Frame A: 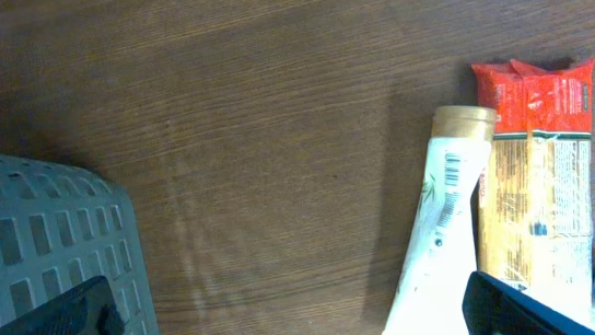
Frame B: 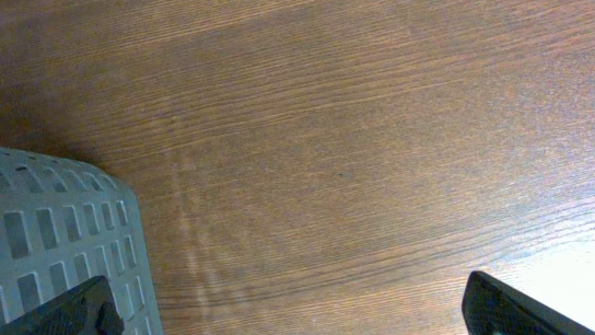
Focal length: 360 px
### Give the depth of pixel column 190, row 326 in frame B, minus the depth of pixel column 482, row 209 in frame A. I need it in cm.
4.8 centimeters

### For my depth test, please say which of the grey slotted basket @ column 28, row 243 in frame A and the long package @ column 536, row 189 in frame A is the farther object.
the long package

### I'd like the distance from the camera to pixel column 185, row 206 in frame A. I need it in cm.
35.6 centimeters

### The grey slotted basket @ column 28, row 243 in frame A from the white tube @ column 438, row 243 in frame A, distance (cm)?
29.3 centimeters

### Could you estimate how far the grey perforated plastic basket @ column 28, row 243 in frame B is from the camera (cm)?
19.8 centimeters

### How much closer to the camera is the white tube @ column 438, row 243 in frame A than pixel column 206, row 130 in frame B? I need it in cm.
5.5 centimeters

